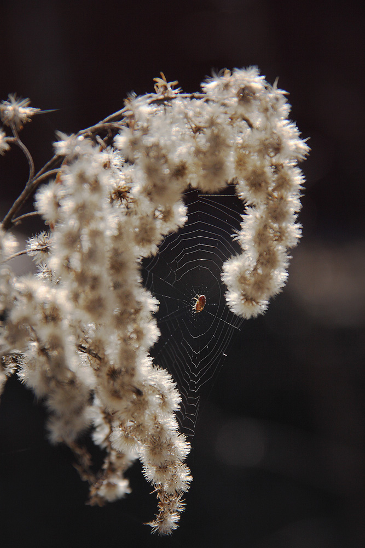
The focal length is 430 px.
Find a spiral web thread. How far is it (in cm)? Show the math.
Location: (181, 289)
Endpoints: (184, 429), (203, 195)
Size in the image = √((203 - 184)² + (429 - 195)²) = 235 px
Physical size ≈ 8.0 cm
Depth = focal length × physical size / size in the image = 430 × 8.0 / 235 = 14.6 cm
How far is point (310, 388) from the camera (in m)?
0.164
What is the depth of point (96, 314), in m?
0.080
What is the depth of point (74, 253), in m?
0.081
